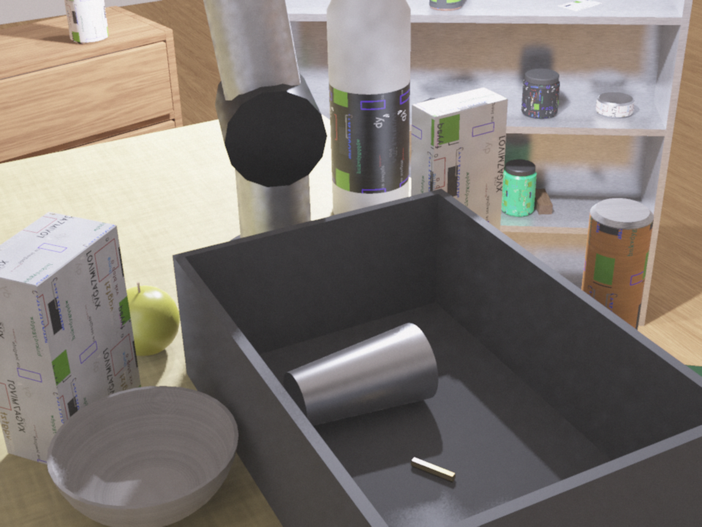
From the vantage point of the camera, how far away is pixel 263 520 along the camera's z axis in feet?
2.422

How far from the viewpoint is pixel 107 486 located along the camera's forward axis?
76.5cm

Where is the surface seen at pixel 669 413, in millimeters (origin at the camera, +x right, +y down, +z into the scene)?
(222, 105, 706)

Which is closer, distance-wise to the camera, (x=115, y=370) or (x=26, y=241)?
(x=26, y=241)

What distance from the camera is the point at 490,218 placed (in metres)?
1.035

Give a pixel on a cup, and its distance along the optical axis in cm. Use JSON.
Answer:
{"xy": [365, 377], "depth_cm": 79.8}

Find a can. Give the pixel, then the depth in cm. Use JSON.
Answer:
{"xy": [618, 256], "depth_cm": 85.6}

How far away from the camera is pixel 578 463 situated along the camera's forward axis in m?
0.780

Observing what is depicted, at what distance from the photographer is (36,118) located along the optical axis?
1.845 meters

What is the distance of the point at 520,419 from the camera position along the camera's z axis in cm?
82.8

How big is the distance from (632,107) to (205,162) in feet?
4.441

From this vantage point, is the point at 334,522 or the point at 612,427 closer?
the point at 334,522

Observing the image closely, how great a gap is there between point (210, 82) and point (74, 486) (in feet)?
11.607

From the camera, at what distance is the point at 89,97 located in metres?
1.897

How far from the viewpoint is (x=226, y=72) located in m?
0.895

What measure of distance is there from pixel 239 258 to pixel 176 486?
0.201 metres

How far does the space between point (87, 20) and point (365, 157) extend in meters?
0.985

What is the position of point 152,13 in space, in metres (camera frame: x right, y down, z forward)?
(-0.985, -1.239, 5.032)

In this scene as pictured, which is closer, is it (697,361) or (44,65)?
(44,65)
